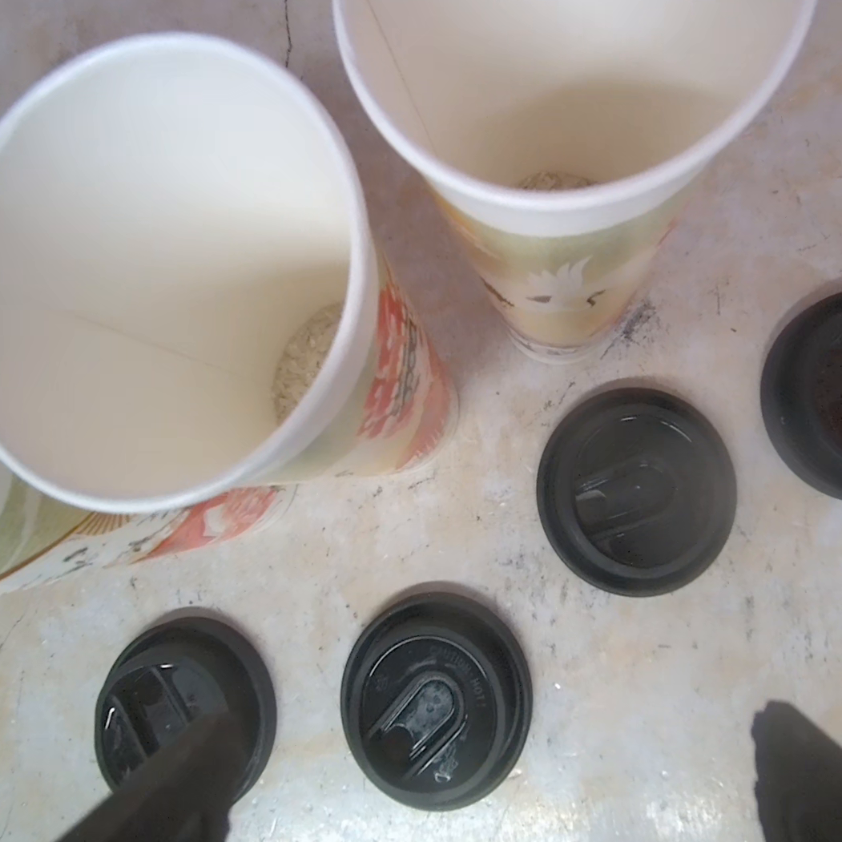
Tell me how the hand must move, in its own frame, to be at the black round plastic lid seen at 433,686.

0.027 m left, then 0.109 m down, then 0.110 m forward.

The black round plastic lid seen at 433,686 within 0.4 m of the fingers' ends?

Yep.

